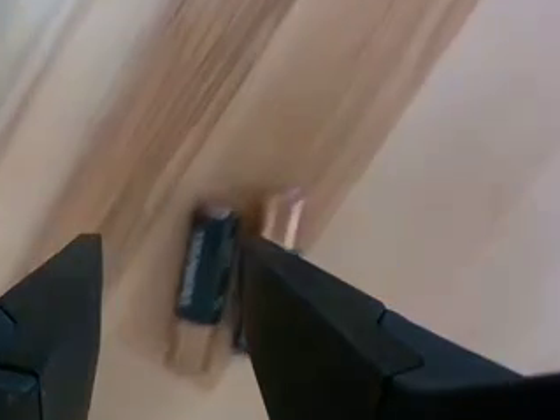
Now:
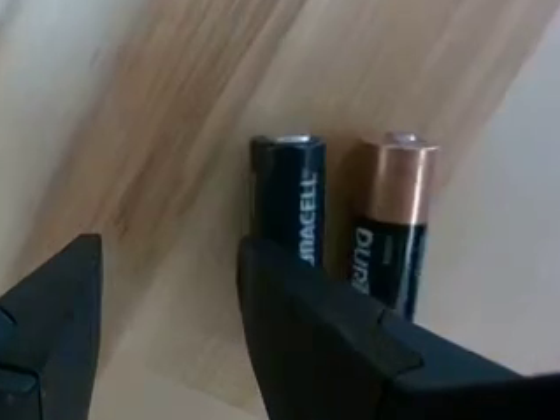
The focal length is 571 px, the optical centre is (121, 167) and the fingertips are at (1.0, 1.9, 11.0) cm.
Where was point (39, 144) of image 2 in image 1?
[48, 177]
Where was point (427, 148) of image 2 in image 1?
[303, 200]
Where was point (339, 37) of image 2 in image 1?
[255, 123]
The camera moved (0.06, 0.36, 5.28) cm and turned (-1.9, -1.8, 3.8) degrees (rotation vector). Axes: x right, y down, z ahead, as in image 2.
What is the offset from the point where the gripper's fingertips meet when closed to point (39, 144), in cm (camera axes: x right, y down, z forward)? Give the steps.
In image 1: (48, 177)
Lens distortion: small
With the camera's turn undone = (48, 177) rotated by (1.9, 1.8, -3.8) degrees = (66, 162)
Disparity in x = 66 - 39 = 27 px
Pixels from centre = 66 - 121 = -55 px
Depth = (focal length · move right - pixels from centre · move ahead) / disparity = (571 · 0.06 - (-55) · 5.28) / 27 = (34.26 - (-290.4)) / 27 = 324.66 / 27 = 12.0 cm
Right of the camera = (x - centre x) · depth / focal length = (39 - 121) · 12.0 / 571 = -1.7 cm
Down from the camera = (y - centre y) · depth / focal length = (144 - 167) · 12.0 / 571 = -0.5 cm
From the fingertips = (right, down, depth) - fingertips = (-1.7, -0.5, 12.0) - (1.0, 1.9, 11.0) = (-2.7, -2.4, 1.0) cm
Would the fingertips close on that exact spot? no
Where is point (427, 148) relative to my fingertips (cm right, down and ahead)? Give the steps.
In image 1: (303, 200)
Lens distortion: small
With the camera's turn undone = (303, 200) rotated by (1.9, 1.8, -3.8) degrees = (324, 168)
Disparity in x = 324 - 427 = -103 px
Pixels from centre = 324 - 121 = 203 px
Depth = (focal length · move right - pixels from centre · move ahead) / disparity = (571 · 0.06 - 203 · 5.28) / (-103) = (34.26 - 1071.84) / (-103) = -1037.58 / (-103) = 10.1 cm
Right of the camera = (x - centre x) · depth / focal length = (427 - 121) · 10.1 / 571 = 5.4 cm
Down from the camera = (y - centre y) · depth / focal length = (148 - 167) · 10.1 / 571 = -0.3 cm
From the fingertips = (right, down, depth) - fingertips = (5.4, -0.3, 10.1) - (1.0, 1.9, 11.0) = (4.4, -2.2, -0.9) cm
Would the fingertips close on that exact spot? no
